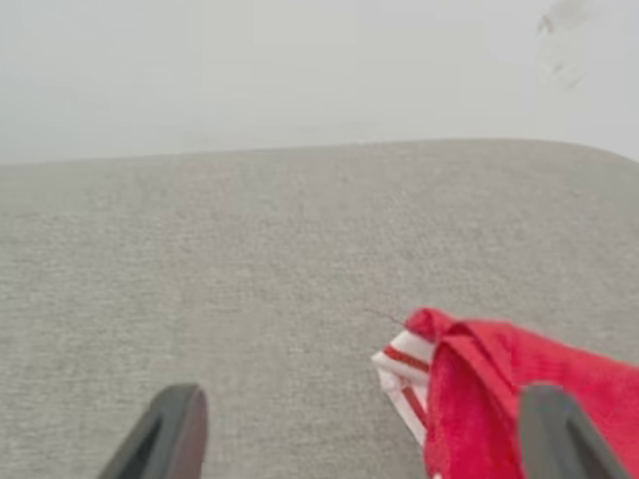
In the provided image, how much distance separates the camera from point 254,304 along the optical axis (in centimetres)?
29.7

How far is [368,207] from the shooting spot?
37.0 centimetres

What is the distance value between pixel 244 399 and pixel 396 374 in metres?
0.050

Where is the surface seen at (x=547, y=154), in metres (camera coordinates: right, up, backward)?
(0.126, 0.047, -0.443)

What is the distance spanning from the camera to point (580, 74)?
61.0 cm

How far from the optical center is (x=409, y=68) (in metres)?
0.593

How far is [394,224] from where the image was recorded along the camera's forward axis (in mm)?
352

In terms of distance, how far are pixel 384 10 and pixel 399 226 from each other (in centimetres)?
26.7

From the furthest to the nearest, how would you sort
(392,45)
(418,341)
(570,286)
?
(392,45)
(570,286)
(418,341)

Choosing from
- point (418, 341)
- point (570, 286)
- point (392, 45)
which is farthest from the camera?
point (392, 45)

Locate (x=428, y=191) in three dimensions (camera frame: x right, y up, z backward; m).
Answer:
(0.053, 0.023, -0.388)

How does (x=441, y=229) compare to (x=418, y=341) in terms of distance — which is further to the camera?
(x=441, y=229)

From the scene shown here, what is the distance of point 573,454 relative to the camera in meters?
0.088

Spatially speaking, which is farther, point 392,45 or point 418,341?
point 392,45

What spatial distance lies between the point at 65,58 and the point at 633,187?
382 millimetres

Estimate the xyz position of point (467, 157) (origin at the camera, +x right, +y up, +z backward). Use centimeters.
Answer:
(7.9, 4.4, -43.2)

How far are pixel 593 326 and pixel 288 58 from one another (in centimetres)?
35.2

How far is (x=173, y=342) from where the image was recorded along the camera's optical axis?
0.904ft

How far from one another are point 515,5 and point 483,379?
0.432m

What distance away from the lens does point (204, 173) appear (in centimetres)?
41.0

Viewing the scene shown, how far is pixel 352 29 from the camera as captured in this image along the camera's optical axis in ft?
1.890

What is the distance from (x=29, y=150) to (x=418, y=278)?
38.0 cm

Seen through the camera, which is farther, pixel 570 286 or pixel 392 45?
pixel 392 45
